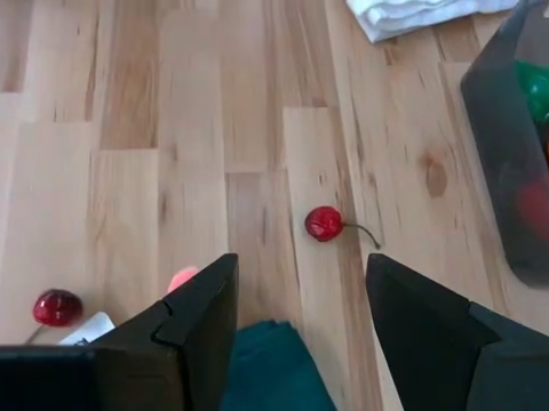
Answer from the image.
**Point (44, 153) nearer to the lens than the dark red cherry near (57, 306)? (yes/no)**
No.

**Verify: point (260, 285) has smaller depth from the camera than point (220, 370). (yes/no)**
No.

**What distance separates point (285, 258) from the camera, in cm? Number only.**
24.2

